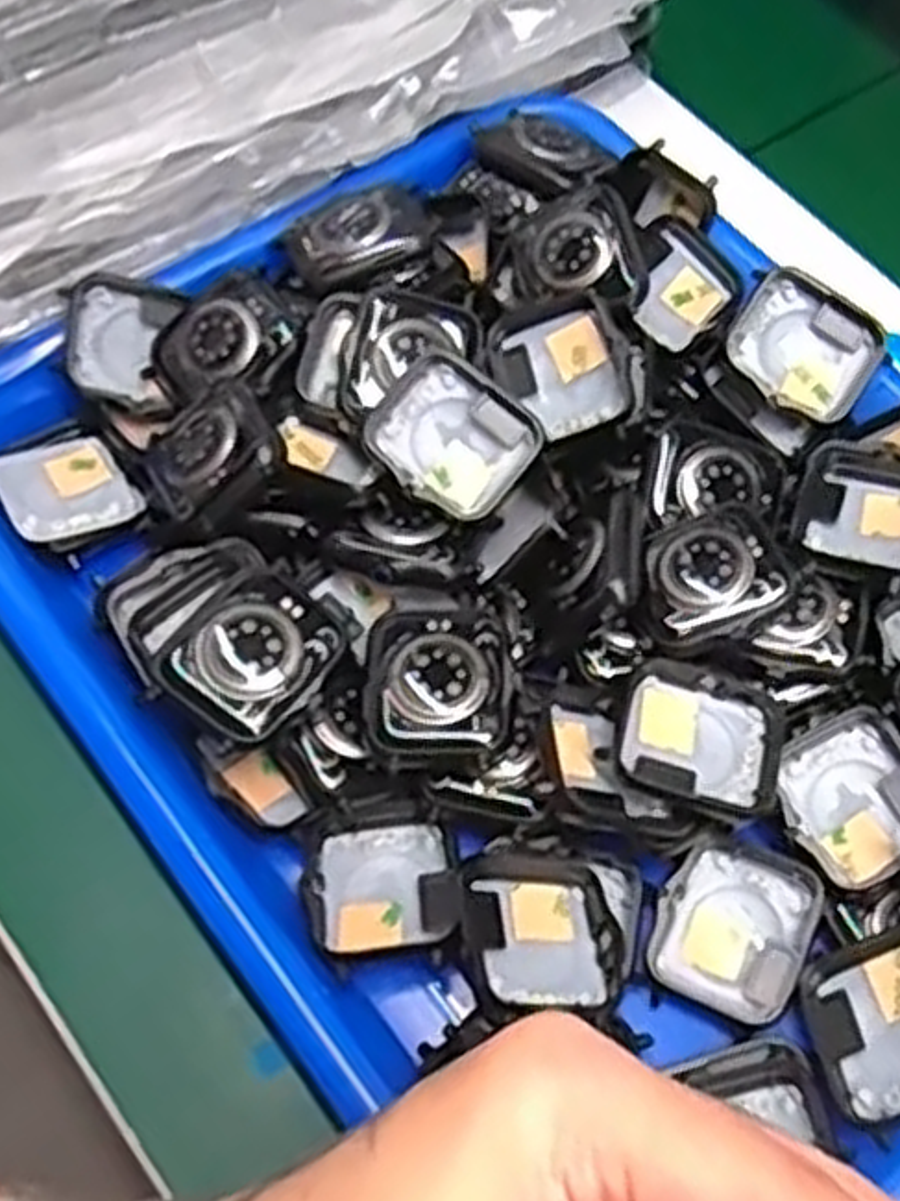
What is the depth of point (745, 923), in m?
0.322
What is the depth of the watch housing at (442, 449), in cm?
35.9
